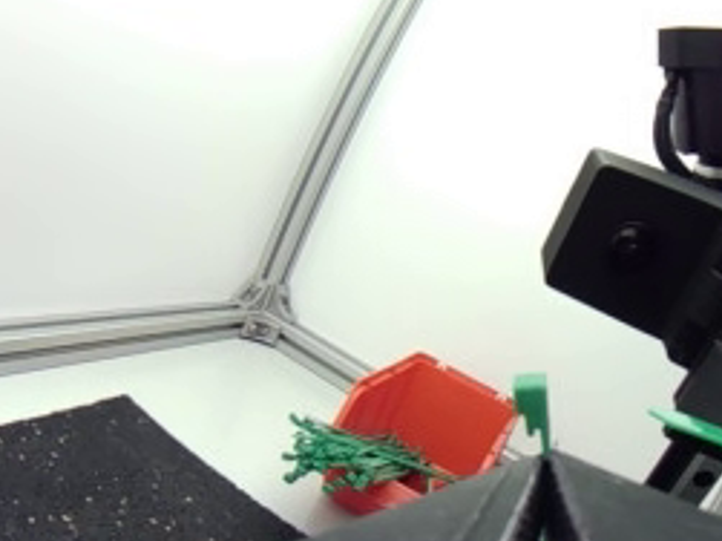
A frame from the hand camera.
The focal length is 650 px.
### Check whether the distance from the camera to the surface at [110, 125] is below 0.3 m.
no

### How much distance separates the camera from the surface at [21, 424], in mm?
I'd say 486 mm.

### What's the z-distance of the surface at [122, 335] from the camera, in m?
Depth: 0.70 m.

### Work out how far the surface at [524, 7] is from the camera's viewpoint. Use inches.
33 in from the camera.

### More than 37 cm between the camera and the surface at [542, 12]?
yes

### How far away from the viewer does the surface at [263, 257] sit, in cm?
96 cm from the camera.

